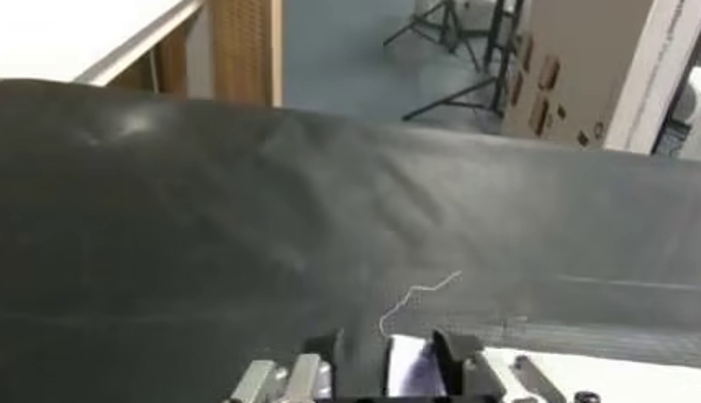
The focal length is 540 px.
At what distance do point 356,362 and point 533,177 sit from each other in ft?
0.656

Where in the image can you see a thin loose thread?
(418, 289)

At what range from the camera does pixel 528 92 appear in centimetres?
165.5

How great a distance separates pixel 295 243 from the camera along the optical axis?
28.2 centimetres

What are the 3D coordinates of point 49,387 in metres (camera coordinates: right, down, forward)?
(-0.111, 0.069, 0.200)

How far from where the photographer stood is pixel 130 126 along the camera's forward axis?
0.367 meters

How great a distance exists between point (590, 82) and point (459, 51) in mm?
2118

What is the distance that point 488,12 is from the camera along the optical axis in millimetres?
3413

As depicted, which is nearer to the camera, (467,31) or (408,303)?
(408,303)

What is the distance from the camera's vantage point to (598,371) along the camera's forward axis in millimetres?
226

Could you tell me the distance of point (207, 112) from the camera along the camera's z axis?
39.4 centimetres

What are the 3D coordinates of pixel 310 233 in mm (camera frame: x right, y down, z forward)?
(-21, 17, 290)

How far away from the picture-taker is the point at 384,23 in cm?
359.3

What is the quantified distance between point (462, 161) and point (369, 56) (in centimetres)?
275.2

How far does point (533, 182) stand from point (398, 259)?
13.0 centimetres

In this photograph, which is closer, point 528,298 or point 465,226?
point 528,298

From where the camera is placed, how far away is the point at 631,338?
0.244m

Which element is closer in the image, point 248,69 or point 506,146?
point 506,146
